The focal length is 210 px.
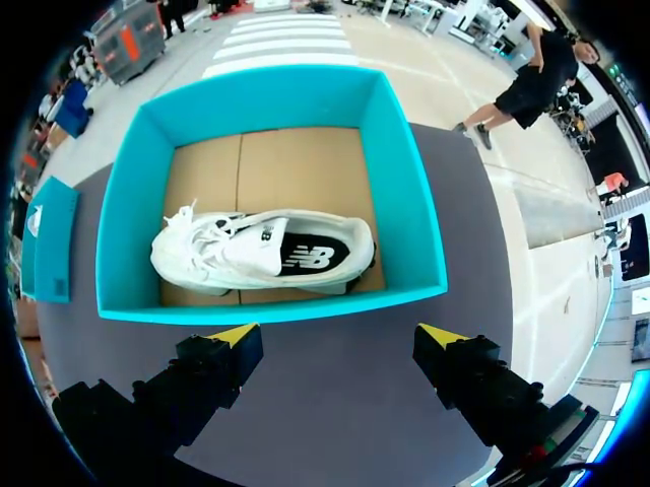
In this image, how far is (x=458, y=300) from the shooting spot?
0.326 meters

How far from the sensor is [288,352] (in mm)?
270

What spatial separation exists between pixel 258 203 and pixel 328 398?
310mm

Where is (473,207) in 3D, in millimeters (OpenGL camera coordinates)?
(277, 87, -373)

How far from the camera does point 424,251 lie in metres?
0.202

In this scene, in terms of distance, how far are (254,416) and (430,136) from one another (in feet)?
2.039

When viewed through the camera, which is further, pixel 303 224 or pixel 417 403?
pixel 417 403

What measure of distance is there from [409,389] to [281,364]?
20.9cm

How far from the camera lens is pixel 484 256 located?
35.6 centimetres

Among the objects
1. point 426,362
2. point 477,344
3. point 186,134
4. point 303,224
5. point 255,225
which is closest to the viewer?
point 477,344

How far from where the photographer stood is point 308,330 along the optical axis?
0.920 ft

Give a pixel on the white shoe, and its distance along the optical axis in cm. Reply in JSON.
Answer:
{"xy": [264, 252], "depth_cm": 18.4}

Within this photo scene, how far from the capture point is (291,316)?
5.94 inches

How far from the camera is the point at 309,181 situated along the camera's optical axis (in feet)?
1.029

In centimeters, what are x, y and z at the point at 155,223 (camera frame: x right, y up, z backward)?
(-29.1, 4.1, -24.6)

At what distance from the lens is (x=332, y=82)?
0.768 ft

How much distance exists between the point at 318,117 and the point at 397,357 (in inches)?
16.05
